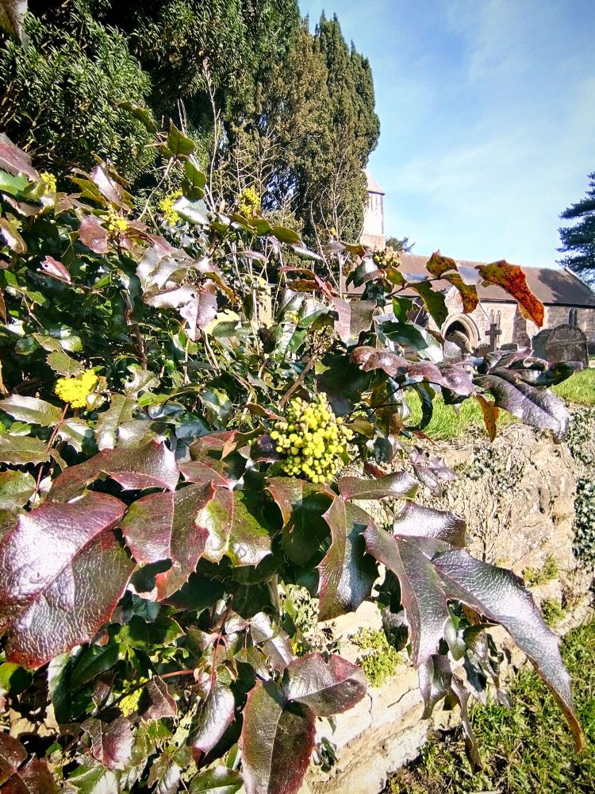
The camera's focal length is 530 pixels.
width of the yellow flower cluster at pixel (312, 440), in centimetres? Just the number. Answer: 4.4
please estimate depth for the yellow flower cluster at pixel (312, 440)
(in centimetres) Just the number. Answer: 29.5
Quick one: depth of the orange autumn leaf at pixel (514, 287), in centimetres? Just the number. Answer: 32.1
